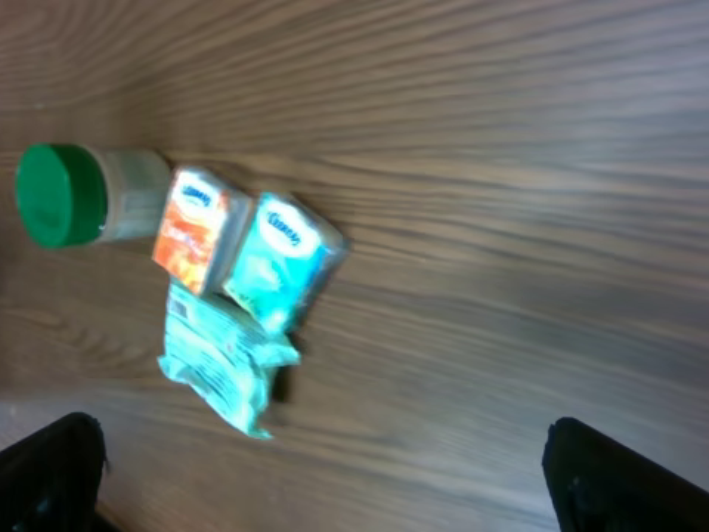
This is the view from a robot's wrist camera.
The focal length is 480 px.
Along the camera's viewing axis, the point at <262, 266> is 28.4 centimeters out.
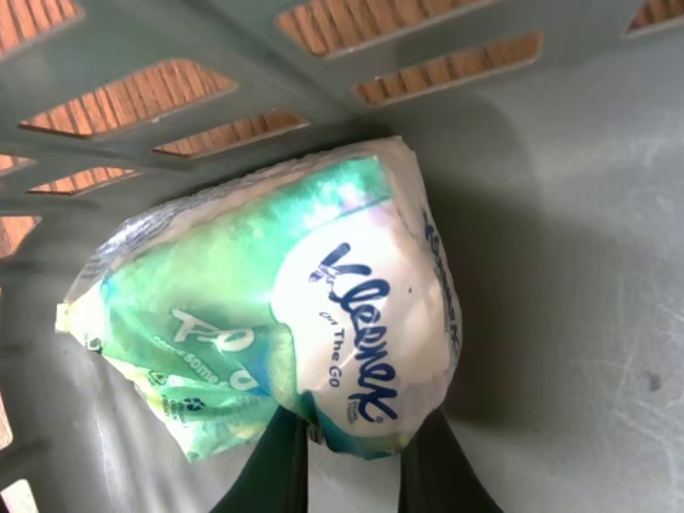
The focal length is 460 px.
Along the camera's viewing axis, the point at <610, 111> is 9.7 centimeters out.
